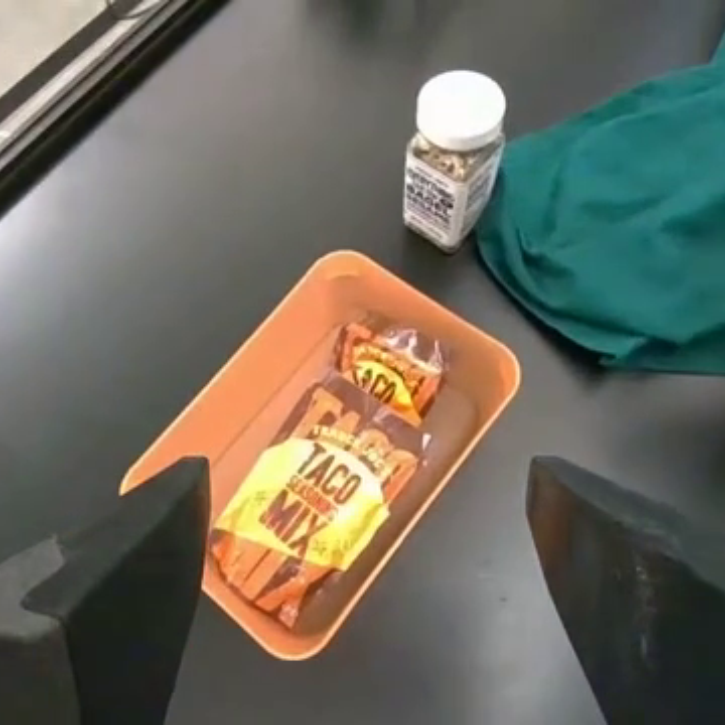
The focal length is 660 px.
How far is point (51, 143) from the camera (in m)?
0.501
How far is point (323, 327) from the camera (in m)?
0.391
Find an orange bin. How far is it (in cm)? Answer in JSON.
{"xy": [222, 429], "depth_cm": 36.6}
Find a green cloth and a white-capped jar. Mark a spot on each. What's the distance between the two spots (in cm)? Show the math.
Green cloth: at (661, 238), depth ≈ 37.8 cm
White-capped jar: at (456, 148), depth ≈ 34.7 cm
Difference in the image plane ≈ 13.4 cm
Depth difference = 37.8 − 34.7 = 3.1 cm
Straight-line distance = √(difference in the image plane² + depth difference²) = √(13.4² + 3.1²) = 13.8 cm
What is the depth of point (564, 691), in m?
0.329
